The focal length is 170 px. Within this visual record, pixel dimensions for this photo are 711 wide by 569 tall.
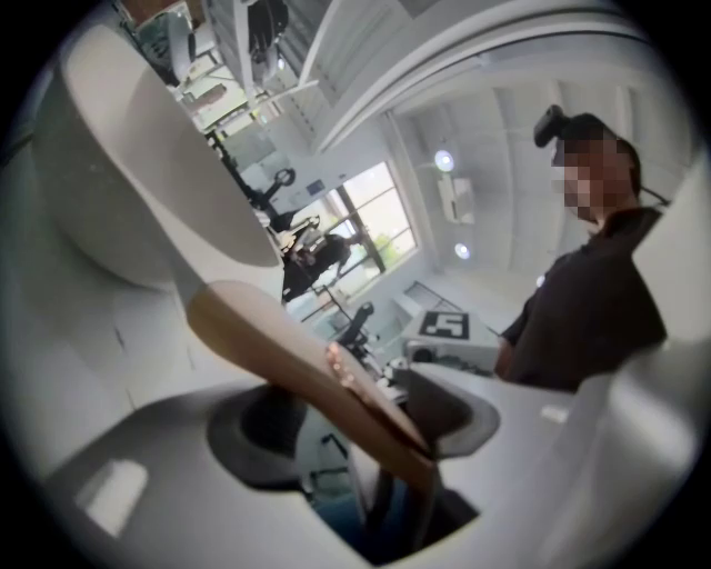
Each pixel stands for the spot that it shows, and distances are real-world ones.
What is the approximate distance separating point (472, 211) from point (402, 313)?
4.441m

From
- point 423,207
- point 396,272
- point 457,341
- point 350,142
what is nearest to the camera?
point 457,341

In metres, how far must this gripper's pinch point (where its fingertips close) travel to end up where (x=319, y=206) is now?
4.967

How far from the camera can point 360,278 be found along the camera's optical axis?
596.0 centimetres

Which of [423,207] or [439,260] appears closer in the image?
[423,207]

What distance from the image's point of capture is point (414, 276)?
6.624 meters

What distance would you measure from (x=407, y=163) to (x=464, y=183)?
5.904 ft

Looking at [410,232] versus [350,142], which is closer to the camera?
[350,142]

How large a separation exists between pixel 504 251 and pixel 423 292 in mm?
3283

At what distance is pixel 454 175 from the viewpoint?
4.290 meters

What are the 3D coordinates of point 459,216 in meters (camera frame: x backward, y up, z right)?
(-4.129, 1.969, 2.901)

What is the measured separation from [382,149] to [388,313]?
592.5 cm

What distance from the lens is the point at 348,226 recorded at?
4.998 m

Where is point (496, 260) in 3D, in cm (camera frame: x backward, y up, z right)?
(-502.9, 89.6, 504.4)

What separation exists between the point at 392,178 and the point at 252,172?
4182 millimetres

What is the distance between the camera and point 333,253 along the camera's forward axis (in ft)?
7.619

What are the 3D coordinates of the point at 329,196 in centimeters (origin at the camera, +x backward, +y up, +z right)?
(-439.2, 254.0, -79.8)

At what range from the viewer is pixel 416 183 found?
15.134 ft

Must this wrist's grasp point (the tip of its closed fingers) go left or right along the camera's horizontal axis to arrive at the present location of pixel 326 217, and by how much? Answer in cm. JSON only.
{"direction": "left", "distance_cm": 91.8}

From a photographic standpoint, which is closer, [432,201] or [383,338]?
[432,201]

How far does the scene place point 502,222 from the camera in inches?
159.90

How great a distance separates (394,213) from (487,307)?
448.8 cm

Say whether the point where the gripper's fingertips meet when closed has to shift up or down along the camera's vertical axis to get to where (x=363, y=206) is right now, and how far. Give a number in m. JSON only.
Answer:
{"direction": "up", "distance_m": 2.537}

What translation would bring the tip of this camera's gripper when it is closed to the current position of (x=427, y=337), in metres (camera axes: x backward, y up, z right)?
(-0.026, 0.008, 0.053)

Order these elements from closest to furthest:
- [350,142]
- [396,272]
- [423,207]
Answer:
1. [350,142]
2. [423,207]
3. [396,272]

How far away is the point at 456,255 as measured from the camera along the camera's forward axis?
627.1cm

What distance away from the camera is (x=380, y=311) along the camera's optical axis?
6.544 meters
